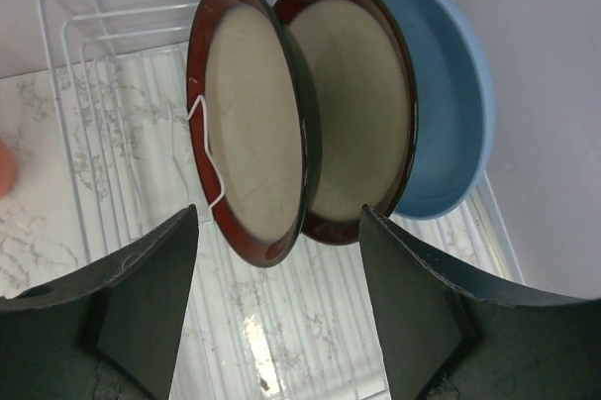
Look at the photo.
[request] right of the claw: the light blue plate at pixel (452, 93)? Yes or no?
[reply] Yes.
[request] How much approach distance remains between the fingertips and the light blue plate in millimeters?
[reply] 130 millimeters.
